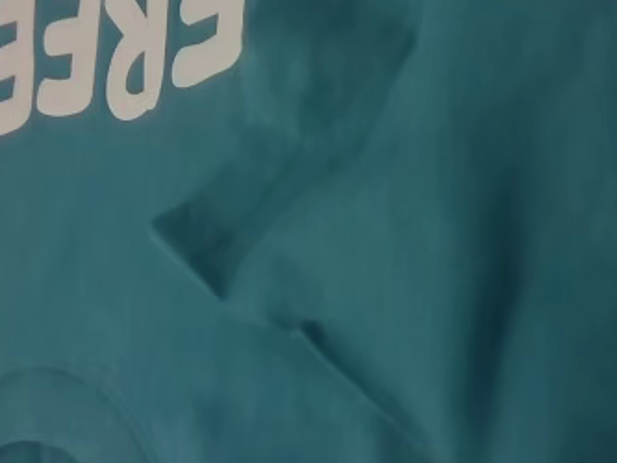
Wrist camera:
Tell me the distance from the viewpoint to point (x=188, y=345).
It's roughly 31.8 cm from the lens.
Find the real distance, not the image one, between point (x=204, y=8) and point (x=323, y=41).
About 6.5 cm apart.
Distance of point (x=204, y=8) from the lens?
Its depth is about 33.5 cm.
